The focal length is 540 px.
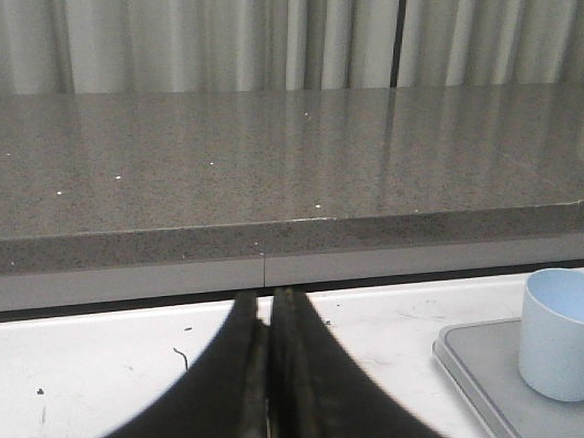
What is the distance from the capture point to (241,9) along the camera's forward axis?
1.087 meters

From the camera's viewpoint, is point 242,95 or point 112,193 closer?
point 112,193

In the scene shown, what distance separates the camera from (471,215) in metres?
0.629

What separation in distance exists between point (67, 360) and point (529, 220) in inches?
20.68

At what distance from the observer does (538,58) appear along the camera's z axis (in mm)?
1302

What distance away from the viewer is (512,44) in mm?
1246

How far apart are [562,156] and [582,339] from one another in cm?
47.5

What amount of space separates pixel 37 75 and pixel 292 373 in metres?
1.139

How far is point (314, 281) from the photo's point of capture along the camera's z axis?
2.080ft

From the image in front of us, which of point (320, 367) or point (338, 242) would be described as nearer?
point (320, 367)

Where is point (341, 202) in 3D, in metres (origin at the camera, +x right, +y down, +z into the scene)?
(0.058, -0.019, 0.633)

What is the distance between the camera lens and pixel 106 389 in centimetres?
48.1

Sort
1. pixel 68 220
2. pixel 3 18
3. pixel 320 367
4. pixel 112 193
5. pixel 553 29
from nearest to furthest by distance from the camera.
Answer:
pixel 320 367, pixel 68 220, pixel 112 193, pixel 3 18, pixel 553 29

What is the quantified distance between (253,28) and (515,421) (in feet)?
3.020

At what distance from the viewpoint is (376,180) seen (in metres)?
0.702

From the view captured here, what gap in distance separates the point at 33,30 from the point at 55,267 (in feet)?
2.235

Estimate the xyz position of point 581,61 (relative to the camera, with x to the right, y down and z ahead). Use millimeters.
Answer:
(682, -372, 1308)

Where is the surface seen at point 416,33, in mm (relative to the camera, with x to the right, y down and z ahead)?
(270, -403, 1190)

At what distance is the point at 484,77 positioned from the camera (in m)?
1.293

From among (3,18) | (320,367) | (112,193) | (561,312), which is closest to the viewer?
(320,367)

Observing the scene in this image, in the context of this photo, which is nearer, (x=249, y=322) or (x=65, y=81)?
(x=249, y=322)

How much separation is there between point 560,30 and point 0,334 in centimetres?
127.0

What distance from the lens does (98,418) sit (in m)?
0.452
